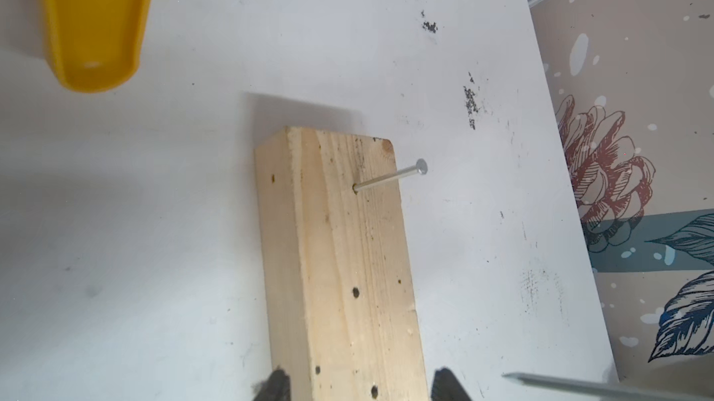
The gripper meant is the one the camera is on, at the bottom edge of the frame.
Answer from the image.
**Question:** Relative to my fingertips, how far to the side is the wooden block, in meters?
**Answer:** 0.008 left

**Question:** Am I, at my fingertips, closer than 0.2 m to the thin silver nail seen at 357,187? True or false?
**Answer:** True.

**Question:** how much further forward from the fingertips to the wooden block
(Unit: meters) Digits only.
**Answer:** 0.061

